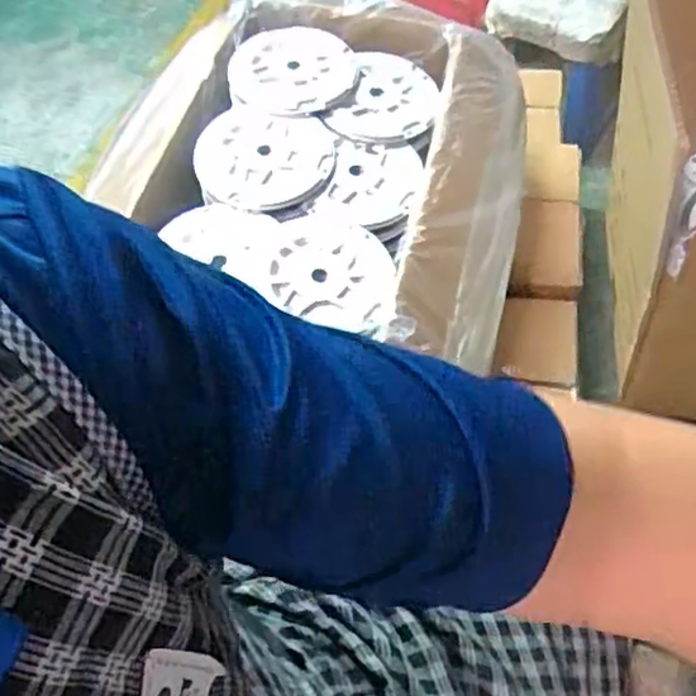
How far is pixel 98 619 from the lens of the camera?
7.99 inches

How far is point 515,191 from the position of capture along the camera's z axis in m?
0.74

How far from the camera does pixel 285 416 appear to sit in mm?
234

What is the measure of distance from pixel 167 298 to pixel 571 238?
0.81 m

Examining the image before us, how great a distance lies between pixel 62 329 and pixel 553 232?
0.83m

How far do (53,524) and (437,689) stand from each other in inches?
15.89

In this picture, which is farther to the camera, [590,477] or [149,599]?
[590,477]

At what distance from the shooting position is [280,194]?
2.453 ft

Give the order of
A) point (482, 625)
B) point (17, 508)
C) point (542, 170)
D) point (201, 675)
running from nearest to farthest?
point (17, 508) < point (201, 675) < point (482, 625) < point (542, 170)

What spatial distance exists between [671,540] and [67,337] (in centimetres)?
20.7

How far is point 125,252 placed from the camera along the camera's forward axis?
0.721ft

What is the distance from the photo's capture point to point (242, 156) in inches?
30.14

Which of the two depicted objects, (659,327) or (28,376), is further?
(659,327)

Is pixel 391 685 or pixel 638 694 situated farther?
pixel 638 694

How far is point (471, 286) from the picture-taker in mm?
761

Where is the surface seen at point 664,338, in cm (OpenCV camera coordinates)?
(25.4, -0.9, 60.4)

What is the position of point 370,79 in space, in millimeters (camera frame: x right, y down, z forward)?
(25, -293, 810)

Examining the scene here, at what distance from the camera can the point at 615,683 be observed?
2.126 ft

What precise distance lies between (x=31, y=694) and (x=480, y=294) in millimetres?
636

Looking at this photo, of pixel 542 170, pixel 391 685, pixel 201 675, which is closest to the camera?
pixel 201 675

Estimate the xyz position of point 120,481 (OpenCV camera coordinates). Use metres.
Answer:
(-0.061, 0.035, 0.209)

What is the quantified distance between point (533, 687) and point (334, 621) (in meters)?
0.17

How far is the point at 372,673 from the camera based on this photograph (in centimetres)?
51.1
